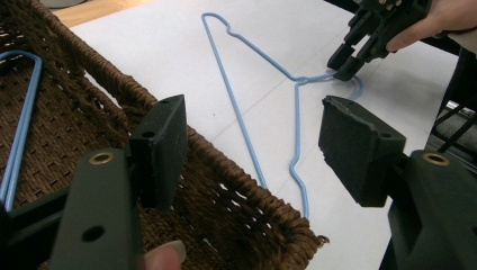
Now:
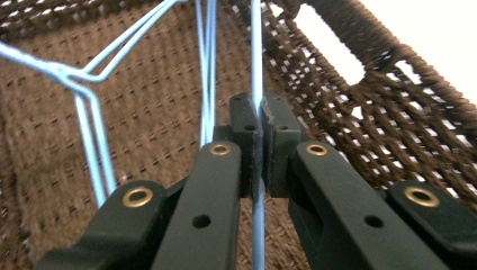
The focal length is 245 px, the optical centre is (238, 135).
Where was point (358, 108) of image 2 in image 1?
hidden
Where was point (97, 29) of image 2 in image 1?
out of view
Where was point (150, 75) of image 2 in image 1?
out of view
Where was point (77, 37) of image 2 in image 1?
out of view
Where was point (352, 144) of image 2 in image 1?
hidden
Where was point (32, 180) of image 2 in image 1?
out of view
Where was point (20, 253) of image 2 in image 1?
out of view
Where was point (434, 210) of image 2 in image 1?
on the gripper
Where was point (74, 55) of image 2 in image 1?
out of view
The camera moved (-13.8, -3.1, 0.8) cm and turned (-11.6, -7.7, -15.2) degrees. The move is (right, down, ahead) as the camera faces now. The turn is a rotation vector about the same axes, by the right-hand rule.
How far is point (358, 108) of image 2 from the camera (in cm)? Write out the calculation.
Same point in image 1: hidden, so can't triangulate
Depth ≈ 18.7 cm
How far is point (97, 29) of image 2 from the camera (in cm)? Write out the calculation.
Same point in image 1: out of view, so can't triangulate
Depth ≈ 24.4 cm
